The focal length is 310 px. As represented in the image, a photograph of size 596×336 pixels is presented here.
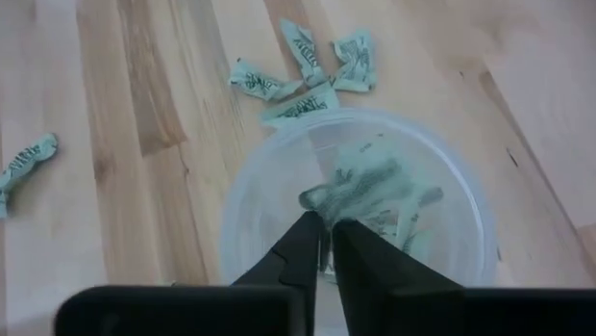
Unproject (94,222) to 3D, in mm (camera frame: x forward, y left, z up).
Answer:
(237, 157, -42)

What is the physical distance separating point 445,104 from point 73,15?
342 mm

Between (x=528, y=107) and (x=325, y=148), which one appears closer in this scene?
(x=325, y=148)

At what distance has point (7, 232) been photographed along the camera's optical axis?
0.249 meters

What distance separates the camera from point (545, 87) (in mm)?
201

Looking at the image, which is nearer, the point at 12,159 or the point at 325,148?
the point at 325,148

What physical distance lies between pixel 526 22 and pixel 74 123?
0.358 metres

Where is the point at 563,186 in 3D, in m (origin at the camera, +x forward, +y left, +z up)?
(0.186, -0.159, -0.011)

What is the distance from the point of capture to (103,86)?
0.267 metres

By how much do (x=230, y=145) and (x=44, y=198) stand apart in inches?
6.46

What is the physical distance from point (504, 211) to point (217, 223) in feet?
0.606

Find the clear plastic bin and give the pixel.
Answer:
(273,189)

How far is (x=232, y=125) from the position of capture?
235mm

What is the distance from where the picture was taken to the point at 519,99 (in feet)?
0.664

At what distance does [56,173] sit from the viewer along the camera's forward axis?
254mm

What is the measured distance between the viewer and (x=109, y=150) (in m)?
0.251

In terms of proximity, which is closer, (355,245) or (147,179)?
(355,245)

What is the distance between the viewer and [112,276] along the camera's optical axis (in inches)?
8.81
